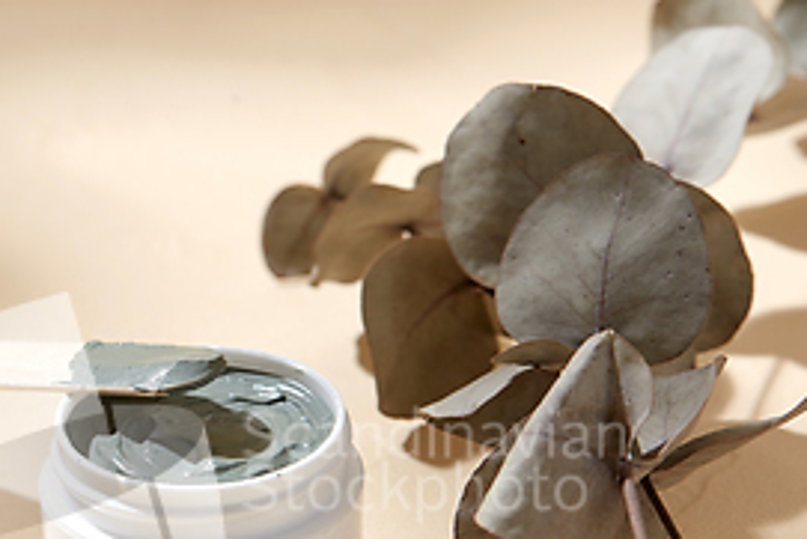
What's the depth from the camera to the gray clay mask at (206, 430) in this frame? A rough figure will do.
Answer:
I'd estimate 0.36 meters.
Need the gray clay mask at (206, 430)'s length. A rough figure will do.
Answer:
Around 0.04 meters long.
